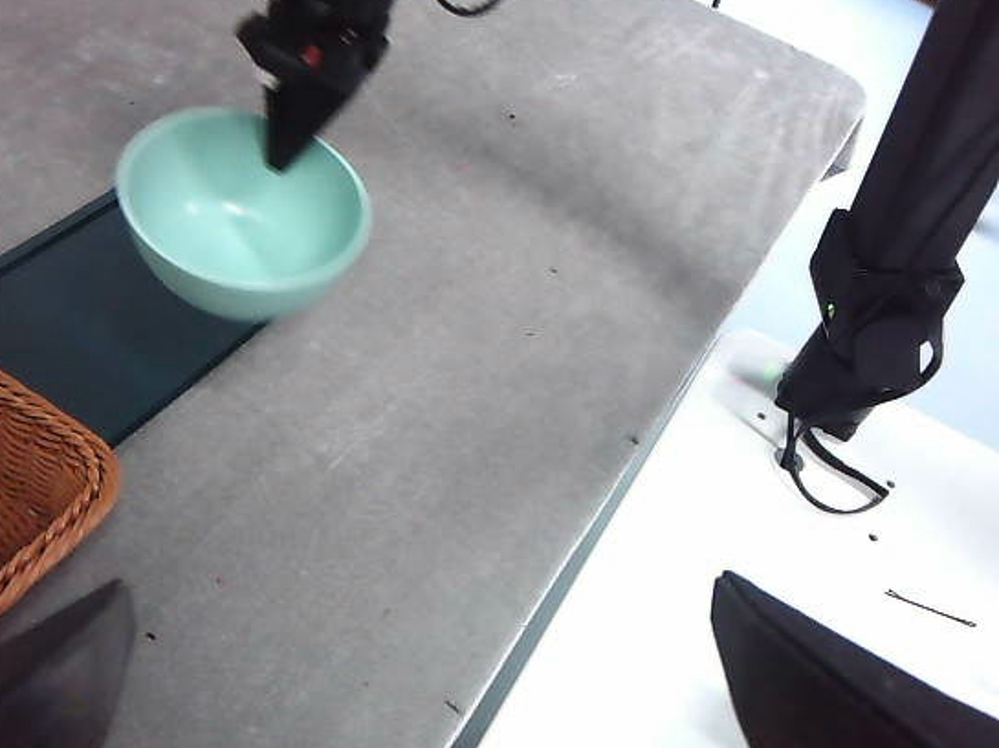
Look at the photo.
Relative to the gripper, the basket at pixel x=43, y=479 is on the left.
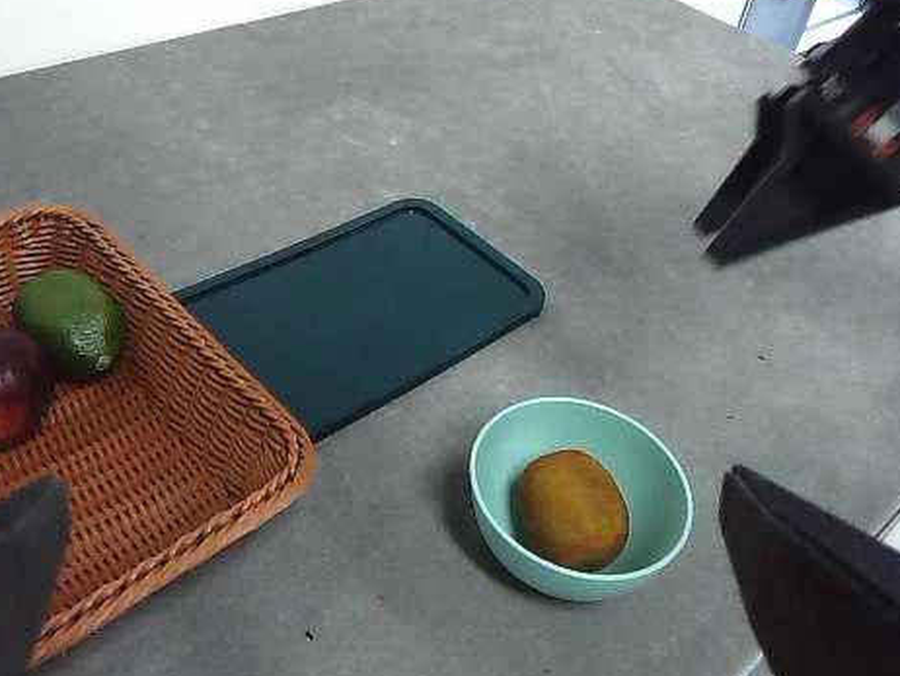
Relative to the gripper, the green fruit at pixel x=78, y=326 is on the left.
